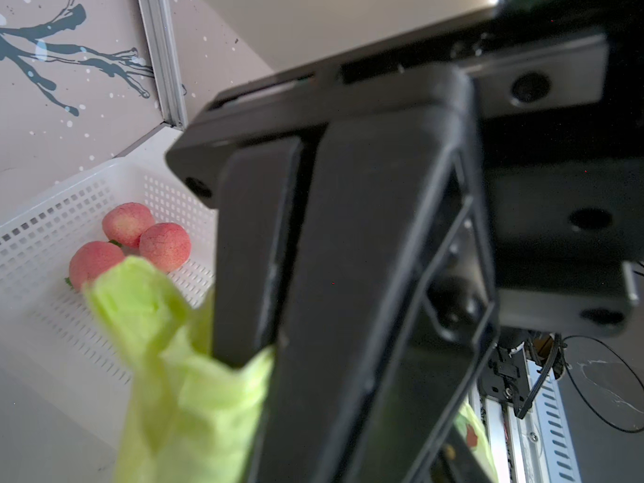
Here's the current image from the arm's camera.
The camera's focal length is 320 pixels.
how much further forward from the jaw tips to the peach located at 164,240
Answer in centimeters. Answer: 31.7 cm
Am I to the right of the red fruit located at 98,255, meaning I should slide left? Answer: yes
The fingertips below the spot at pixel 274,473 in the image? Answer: no
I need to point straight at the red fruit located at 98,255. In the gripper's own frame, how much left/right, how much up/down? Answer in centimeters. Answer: left: 30.7 cm, down: 14.7 cm
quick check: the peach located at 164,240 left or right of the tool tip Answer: left
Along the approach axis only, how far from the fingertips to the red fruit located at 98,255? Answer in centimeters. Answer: 27.8 cm
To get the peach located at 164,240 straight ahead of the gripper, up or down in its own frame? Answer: down
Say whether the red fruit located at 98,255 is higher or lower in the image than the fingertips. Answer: higher
